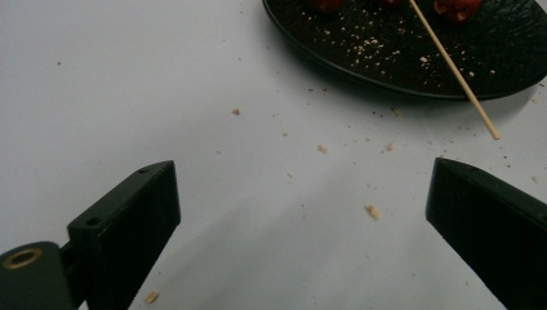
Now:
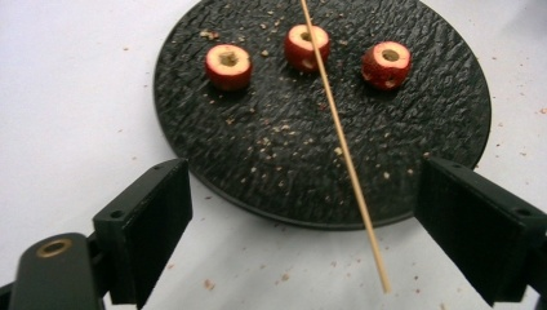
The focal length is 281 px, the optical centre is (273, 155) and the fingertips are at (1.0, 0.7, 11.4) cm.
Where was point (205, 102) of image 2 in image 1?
[304, 17]
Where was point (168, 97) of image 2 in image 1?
[274, 8]
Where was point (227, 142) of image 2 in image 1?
[329, 44]
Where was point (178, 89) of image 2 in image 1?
[281, 6]
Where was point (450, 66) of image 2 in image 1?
[512, 8]
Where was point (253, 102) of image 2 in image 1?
[344, 23]
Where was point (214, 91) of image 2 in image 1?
[310, 11]
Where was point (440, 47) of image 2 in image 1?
out of view
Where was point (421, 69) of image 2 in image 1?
[484, 10]
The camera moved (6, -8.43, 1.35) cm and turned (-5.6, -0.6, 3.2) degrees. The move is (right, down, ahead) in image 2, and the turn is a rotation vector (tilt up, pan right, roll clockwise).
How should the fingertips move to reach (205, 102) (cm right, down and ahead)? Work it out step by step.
In image 1: (304, 17)
Lens distortion: small
Without the rotation = (304, 17) rotated by (5.6, 0.6, -3.2) degrees = (300, -21)
Shift in y = -21 - 102 = -123 px
Pixels from centre = -21 - 155 = -176 px
Depth = (focal length * move down - pixels from centre * move ahead) / shift = (281 * (-8.43) - (-176) * 1.35) / (-123) = (-2368.83 - (-237.6)) / (-123) = -2131.23 / (-123) = 17.3 cm
Right of the camera = (x - centre x) * depth / focal length = (205 - 273) * 17.3 / 281 = -4.2 cm
Down from the camera = (y - centre y) * depth / focal length = (102 - 155) * 17.3 / 281 = -3.3 cm
Offset = (right, down, depth) - fingertips = (-4.2, -3.3, 17.3) - (1.0, 0.7, 11.4) = (-5.2, -4.0, 5.9) cm
Between the fingers? no
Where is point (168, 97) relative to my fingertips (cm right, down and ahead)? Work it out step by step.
In image 1: (274, 8)
Lens distortion: small
Without the rotation = (274, 8) rotated by (5.6, 0.6, -3.2) degrees = (268, -29)
Shift in y = -29 - 97 = -126 px
Pixels from centre = -29 - 155 = -184 px
Depth = (focal length * move down - pixels from centre * move ahead) / shift = (281 * (-8.43) - (-184) * 1.35) / (-126) = (-2368.83 - (-248.4)) / (-126) = -2120.43 / (-126) = 16.8 cm
Right of the camera = (x - centre x) * depth / focal length = (168 - 273) * 16.8 / 281 = -6.3 cm
Down from the camera = (y - centre y) * depth / focal length = (97 - 155) * 16.8 / 281 = -3.5 cm
Offset = (right, down, depth) - fingertips = (-6.3, -3.5, 16.8) - (1.0, 0.7, 11.4) = (-7.3, -4.2, 5.4) cm
Between the fingers? no
